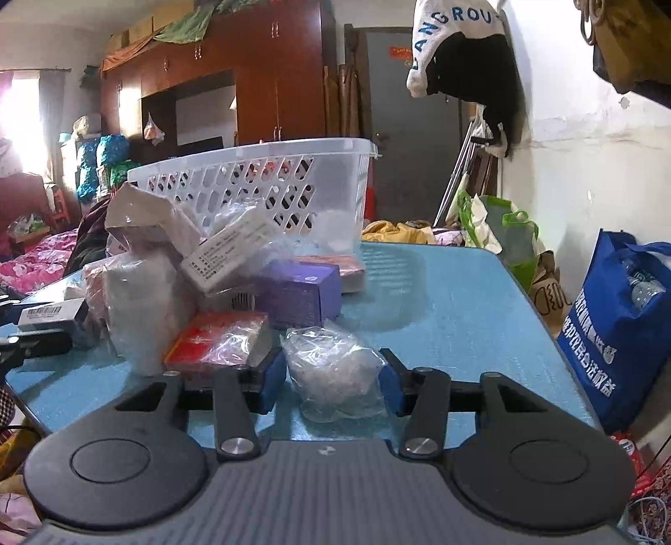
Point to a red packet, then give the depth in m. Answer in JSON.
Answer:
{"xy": [218, 340], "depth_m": 0.151}

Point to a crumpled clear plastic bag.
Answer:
(334, 369)

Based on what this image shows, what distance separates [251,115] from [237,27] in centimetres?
90.3

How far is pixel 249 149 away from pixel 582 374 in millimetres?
583

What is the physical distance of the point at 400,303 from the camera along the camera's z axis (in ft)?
0.817

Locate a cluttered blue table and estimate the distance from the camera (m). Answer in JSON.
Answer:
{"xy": [461, 302], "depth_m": 0.245}

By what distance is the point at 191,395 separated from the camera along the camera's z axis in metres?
0.085

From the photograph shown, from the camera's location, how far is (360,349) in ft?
0.404

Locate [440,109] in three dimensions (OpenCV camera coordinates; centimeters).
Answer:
(92.0, -144.9, 224.6)

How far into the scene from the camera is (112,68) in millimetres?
2272

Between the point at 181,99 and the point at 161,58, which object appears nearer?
the point at 161,58

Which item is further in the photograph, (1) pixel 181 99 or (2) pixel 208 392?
(1) pixel 181 99

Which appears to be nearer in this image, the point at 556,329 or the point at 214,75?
the point at 556,329

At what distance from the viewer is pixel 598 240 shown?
426 millimetres

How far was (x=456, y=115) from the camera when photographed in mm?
2244

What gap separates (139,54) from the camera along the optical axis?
2.176 m

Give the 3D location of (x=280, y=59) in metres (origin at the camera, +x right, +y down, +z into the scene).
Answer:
(-0.414, -1.791, 2.054)

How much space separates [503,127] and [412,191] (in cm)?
149.1

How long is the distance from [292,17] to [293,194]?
2644 millimetres

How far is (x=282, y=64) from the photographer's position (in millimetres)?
2069
